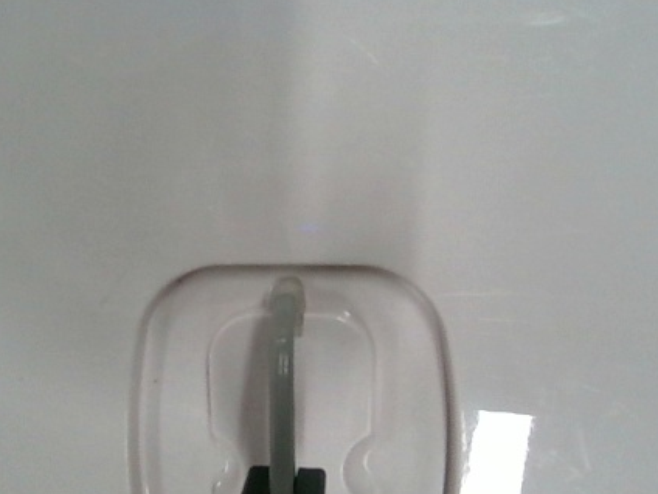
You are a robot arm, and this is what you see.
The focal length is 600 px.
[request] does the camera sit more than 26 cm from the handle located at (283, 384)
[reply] no
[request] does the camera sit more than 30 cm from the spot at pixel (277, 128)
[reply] no
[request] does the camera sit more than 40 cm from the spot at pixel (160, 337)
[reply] no
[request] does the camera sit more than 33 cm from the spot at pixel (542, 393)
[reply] no
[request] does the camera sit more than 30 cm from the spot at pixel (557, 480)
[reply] no
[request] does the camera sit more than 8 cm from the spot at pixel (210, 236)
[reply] yes
